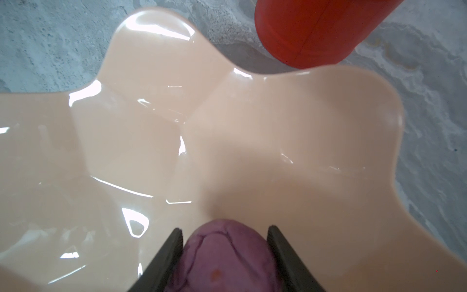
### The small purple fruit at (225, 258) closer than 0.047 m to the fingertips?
yes

